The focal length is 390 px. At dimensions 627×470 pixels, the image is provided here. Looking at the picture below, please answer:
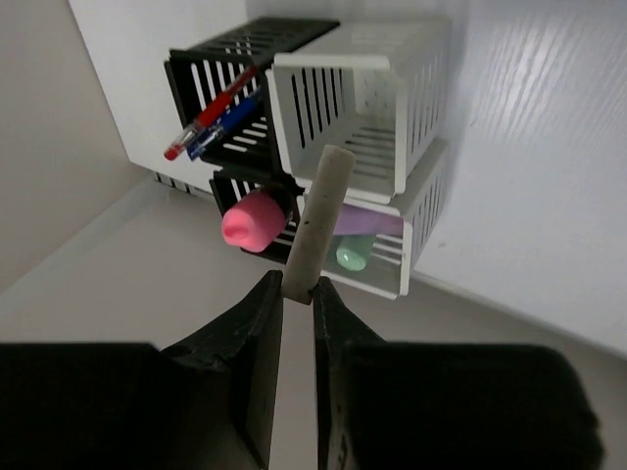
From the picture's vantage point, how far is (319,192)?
143 mm

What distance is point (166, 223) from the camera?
0.558m

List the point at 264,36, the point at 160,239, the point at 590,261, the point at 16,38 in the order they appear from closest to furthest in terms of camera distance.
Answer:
the point at 264,36 → the point at 590,261 → the point at 16,38 → the point at 160,239

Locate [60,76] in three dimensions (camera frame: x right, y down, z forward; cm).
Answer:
(-29.4, -18.7, 44.1)

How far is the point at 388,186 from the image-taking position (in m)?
0.240

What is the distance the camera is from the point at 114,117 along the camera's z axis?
1.674 feet

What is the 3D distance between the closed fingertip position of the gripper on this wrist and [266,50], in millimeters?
158

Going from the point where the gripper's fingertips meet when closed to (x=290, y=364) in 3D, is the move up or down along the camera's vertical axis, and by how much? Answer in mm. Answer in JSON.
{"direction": "down", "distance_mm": 113}

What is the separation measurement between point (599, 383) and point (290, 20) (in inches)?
16.64

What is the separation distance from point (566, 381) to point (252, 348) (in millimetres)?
57

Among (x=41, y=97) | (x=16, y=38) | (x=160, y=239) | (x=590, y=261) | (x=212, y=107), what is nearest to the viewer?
(x=212, y=107)

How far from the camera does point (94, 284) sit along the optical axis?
1.569 ft

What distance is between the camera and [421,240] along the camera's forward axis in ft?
0.941

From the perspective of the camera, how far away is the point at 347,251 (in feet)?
0.884

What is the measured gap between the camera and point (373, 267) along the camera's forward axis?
1.009ft

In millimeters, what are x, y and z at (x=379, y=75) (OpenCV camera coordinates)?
(51, -126, 296)

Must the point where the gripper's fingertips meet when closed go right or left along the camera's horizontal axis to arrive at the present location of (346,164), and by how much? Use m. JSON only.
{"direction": "right", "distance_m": 0.018}

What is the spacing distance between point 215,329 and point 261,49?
7.98 inches

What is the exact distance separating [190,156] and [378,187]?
14.8cm

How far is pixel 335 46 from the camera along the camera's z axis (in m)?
0.215

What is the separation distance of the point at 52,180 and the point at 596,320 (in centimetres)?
61.1

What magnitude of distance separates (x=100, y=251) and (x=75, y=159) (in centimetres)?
12.4

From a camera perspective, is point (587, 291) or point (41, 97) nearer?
point (587, 291)

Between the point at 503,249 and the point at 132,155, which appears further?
the point at 132,155

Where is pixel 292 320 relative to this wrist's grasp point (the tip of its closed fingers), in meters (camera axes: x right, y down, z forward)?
(-0.018, 0.076, 0.283)

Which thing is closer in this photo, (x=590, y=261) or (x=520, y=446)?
(x=520, y=446)

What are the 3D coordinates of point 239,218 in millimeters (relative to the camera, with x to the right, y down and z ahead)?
(-56, -15, 291)
